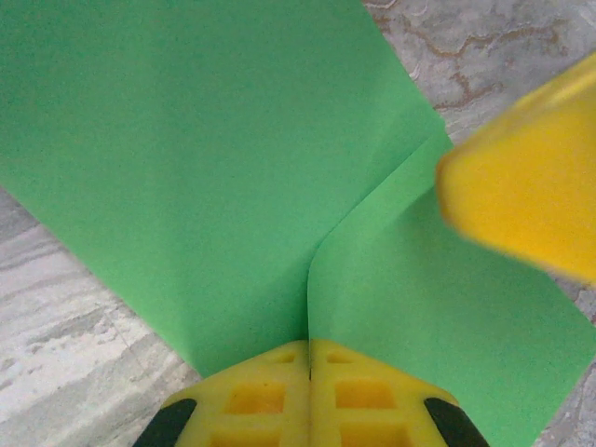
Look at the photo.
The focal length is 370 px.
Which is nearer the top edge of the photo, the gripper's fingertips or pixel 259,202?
pixel 259,202
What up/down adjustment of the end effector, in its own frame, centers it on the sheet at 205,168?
up: 1.8 inches
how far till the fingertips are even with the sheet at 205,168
approx. 0.6 inches
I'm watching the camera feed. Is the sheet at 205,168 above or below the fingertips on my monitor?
above
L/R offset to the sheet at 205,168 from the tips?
left: 1.0 inches
